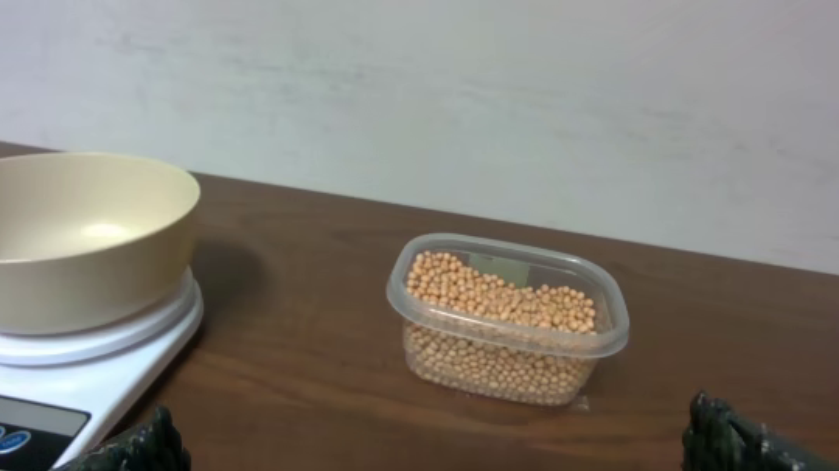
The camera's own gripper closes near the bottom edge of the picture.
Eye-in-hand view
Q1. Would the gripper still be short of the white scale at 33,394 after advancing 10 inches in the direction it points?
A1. No

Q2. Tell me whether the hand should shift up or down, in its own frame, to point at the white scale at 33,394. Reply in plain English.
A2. Move down.

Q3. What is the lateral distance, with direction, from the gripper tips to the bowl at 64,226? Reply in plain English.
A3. About 11 inches to the left.

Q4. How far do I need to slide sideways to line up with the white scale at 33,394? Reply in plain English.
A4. Should be 9 inches to the left.

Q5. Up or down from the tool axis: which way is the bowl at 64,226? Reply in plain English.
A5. Move the gripper down.

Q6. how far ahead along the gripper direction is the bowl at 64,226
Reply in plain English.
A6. 11 inches along the approach axis.

